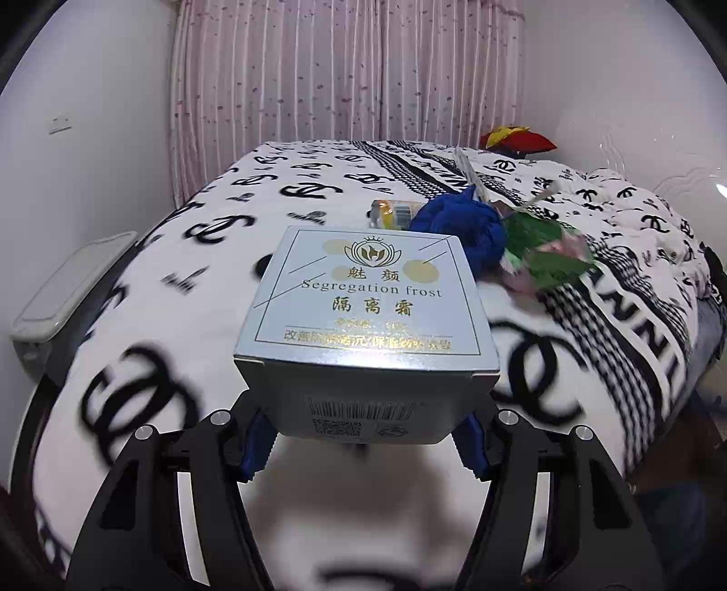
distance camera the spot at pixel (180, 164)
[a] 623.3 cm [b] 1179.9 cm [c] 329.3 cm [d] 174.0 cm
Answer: d
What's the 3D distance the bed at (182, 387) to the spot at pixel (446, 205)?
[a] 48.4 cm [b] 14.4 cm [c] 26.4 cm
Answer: c
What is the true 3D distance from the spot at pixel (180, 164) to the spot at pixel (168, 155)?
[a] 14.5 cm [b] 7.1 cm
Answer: a
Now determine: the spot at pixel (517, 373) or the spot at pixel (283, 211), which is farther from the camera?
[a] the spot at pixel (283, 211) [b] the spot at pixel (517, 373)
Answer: a
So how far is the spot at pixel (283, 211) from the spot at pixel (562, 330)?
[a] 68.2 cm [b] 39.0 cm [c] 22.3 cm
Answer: b
